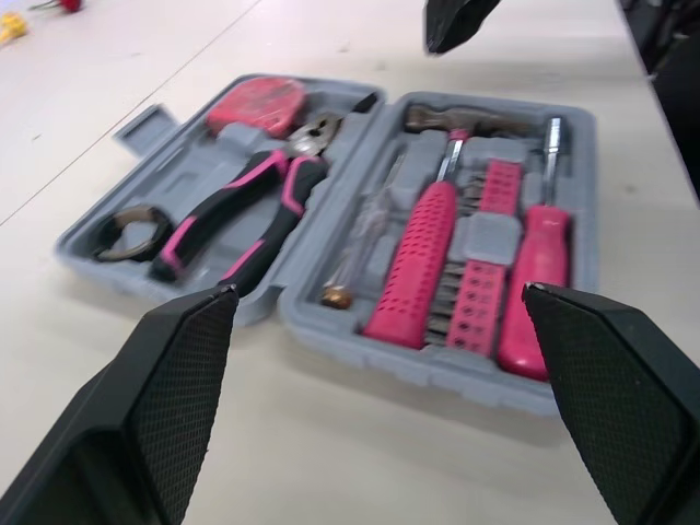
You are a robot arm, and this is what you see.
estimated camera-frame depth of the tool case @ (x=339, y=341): 16.2 cm
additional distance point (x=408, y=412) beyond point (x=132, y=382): 10.6 cm
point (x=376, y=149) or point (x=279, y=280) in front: point (x=279, y=280)
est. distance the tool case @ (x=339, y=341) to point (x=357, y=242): 5.5 cm
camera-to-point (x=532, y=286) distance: 10.1 cm
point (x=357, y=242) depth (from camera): 19.9 cm
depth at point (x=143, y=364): 6.3 cm
